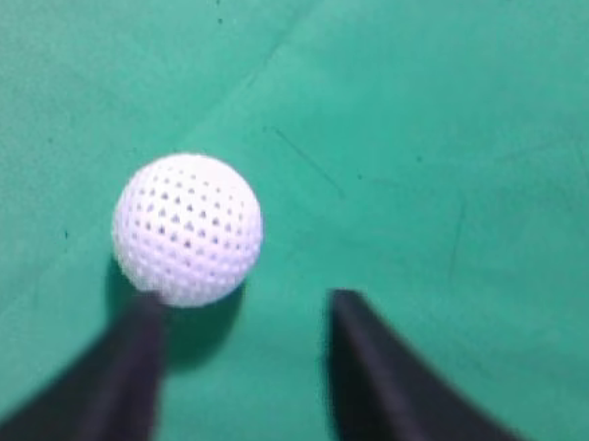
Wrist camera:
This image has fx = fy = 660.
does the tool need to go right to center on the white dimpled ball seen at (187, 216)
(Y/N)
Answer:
N
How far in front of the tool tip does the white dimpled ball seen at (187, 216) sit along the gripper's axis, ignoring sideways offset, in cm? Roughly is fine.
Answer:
4cm
